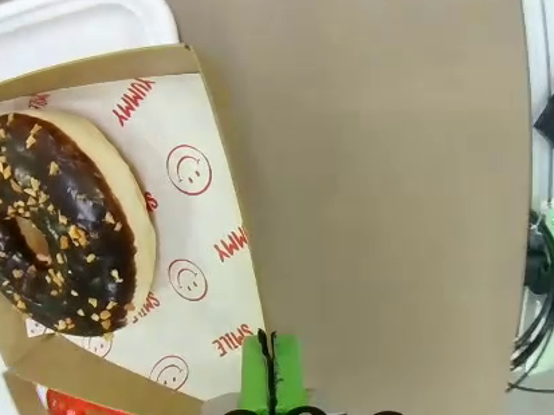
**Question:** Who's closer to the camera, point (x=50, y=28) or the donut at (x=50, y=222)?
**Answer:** The donut at (x=50, y=222)

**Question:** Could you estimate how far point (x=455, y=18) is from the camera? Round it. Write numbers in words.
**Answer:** Twelve inches

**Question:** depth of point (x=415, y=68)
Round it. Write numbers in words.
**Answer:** Thirteen inches

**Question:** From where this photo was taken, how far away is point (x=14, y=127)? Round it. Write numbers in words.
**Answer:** Five inches

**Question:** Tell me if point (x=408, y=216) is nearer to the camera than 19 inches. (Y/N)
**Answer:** Y

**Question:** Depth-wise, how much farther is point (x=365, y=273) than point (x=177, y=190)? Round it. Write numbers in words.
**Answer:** Eight inches

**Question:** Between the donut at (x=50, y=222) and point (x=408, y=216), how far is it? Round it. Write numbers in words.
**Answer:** Eleven inches

